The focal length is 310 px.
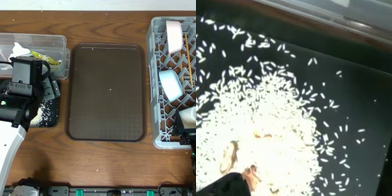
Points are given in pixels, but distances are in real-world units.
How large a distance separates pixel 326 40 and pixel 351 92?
57 millimetres

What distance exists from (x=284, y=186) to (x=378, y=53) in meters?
0.152

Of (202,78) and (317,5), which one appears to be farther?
(202,78)

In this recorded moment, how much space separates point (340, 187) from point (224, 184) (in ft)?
0.694

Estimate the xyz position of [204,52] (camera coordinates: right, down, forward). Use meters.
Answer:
(-0.085, -0.046, 0.333)

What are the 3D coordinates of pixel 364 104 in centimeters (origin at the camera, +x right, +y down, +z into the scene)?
(6.9, 0.7, 29.6)

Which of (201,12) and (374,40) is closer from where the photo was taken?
(374,40)

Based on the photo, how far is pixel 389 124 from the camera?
28.9 centimetres

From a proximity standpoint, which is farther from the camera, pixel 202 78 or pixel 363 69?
pixel 202 78

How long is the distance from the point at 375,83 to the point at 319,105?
5.9cm

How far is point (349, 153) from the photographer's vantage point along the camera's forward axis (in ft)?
0.959

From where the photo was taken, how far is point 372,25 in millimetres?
292

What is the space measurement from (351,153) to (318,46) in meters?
0.110

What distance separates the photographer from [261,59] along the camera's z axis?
0.321 meters

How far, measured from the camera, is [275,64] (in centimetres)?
31.8

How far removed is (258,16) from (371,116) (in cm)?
14.7

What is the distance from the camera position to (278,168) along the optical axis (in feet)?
0.995

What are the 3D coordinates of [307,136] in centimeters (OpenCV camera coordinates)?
(1.4, 3.7, 30.2)

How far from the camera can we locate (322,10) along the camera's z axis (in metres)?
0.304

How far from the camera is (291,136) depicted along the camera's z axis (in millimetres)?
305

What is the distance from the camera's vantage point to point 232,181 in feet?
0.326
